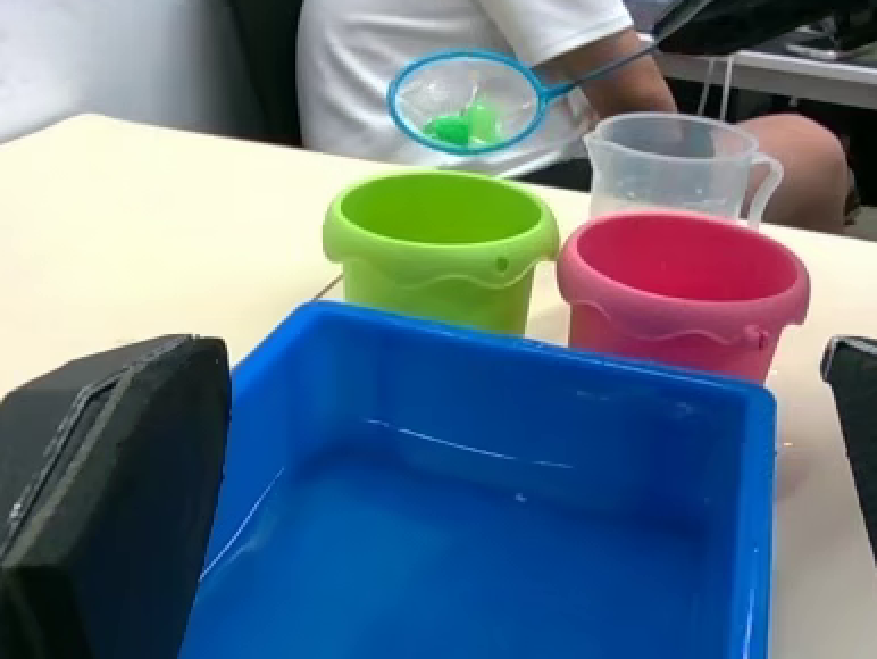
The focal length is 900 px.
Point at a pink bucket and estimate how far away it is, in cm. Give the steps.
Position in the image: (632, 310)
Opposite edges: (557, 266), (805, 313)
Size in the image = √((805 - 557)² + (313 - 266)²) = 252 px
Actual size ≈ 10.9 cm
Depth = focal length · actual size / size in the image = 900 · 10.9 / 252 = 38.9 cm
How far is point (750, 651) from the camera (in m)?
0.23
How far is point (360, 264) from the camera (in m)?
0.41
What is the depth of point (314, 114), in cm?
104.7
